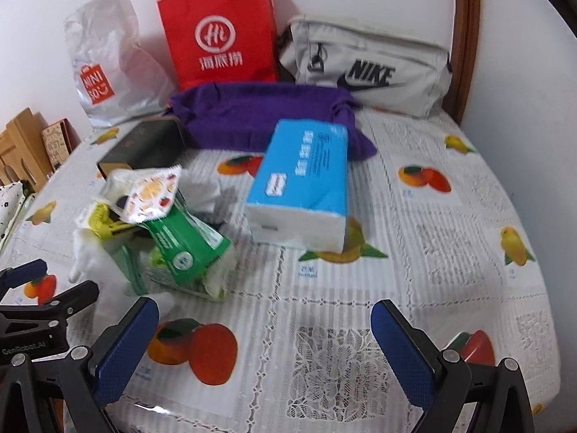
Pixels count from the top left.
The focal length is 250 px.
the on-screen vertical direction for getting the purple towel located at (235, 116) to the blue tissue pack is down
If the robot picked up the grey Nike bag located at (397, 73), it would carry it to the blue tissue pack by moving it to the left in the frame.
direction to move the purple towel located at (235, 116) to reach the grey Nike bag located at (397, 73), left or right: right
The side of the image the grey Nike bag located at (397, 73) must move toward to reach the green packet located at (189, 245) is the left.
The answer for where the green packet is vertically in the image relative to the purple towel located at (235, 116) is down.
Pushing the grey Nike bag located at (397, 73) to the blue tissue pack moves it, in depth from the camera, closer
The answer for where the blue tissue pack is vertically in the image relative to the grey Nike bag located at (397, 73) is down.
